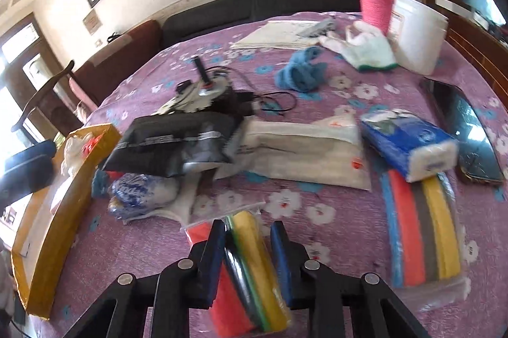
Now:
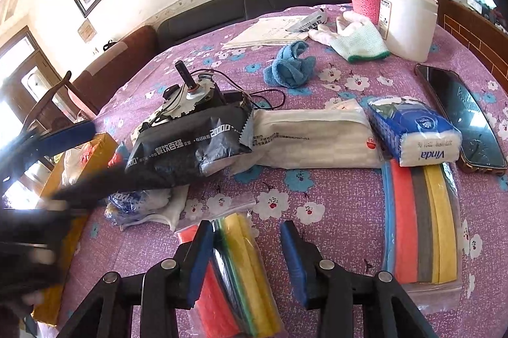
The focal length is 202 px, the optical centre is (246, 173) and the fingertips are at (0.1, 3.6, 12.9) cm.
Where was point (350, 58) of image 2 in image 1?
[359, 67]
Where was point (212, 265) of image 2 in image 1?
[224, 264]
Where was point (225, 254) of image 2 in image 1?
[237, 253]
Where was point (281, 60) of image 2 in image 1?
[294, 63]
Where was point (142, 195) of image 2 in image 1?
[149, 188]
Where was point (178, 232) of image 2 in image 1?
[184, 228]
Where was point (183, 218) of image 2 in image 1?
[191, 214]
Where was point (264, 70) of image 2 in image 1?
[276, 73]
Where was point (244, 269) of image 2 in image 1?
[256, 268]
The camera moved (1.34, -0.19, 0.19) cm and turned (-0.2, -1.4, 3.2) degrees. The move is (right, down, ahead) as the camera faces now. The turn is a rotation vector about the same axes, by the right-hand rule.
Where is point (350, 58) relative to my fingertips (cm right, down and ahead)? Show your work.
Same point in image 1: (359, 67)
Lens distortion: too large to triangulate
Depth ≈ 19.4 cm
Right of the camera ≈ 12.8 cm
Down from the camera ≈ -14.1 cm
Offset = (right, down, depth) - fingertips = (12.8, -14.1, 19.4) - (0.1, 3.6, 12.9) = (12.7, -17.7, 6.5) cm
Between the fingers? no
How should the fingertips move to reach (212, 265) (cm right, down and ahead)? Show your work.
Same point in image 1: (224, 264)
Lens distortion: too large to triangulate
Depth ≈ 11.2 cm
Right of the camera ≈ -2.0 cm
Down from the camera ≈ 5.6 cm
Offset = (right, down, depth) - fingertips = (-2.0, 5.6, 11.2) - (0.1, 3.6, 12.9) = (-2.1, 2.0, -1.7) cm
Between the fingers? maybe
